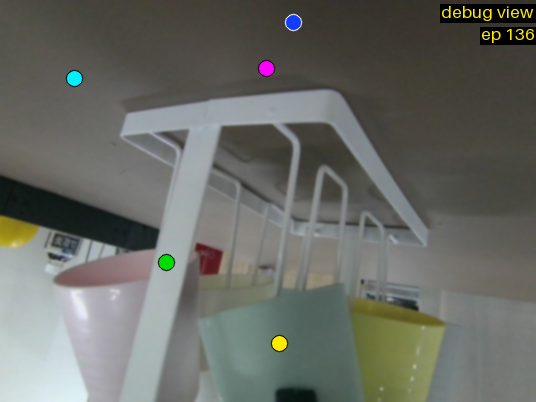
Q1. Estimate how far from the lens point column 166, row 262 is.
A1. About 171 mm.

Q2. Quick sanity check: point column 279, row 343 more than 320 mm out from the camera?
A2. No.

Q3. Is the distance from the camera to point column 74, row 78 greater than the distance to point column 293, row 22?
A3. Yes.

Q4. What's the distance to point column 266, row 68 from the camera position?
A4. About 144 mm.

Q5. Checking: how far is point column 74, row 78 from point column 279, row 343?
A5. About 153 mm.

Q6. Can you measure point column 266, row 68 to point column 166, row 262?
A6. About 92 mm.

